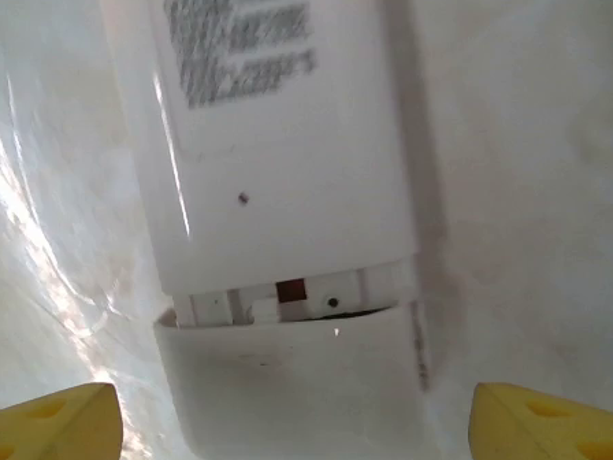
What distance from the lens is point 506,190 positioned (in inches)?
4.71

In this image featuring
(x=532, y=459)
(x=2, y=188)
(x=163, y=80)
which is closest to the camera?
(x=532, y=459)

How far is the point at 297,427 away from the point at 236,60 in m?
0.073

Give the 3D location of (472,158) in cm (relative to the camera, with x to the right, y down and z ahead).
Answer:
(3.6, -1.6, 11.8)

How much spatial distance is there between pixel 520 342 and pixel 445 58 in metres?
0.067

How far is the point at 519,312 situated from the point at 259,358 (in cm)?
6.1

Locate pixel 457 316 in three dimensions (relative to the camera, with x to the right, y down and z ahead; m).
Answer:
(0.035, 0.020, 0.125)

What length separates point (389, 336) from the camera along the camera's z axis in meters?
0.106

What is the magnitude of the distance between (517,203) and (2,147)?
11.6 cm

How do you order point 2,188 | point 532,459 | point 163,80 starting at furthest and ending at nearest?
point 2,188
point 163,80
point 532,459

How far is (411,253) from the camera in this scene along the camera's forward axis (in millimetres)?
107

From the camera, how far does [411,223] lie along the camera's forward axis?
10.6 centimetres

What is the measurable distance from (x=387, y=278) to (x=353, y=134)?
1.15 inches

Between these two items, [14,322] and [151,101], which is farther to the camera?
[14,322]

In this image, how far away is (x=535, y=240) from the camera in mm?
122

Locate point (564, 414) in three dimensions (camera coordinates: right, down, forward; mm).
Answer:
(37, 26, 79)

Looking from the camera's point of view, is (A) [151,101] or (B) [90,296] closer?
(A) [151,101]

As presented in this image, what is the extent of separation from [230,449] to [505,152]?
3.43 inches

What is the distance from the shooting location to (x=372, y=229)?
0.104m

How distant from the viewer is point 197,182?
0.336ft

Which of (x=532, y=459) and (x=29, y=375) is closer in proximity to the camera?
(x=532, y=459)

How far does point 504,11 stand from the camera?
0.113 metres

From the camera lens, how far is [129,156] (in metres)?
0.118
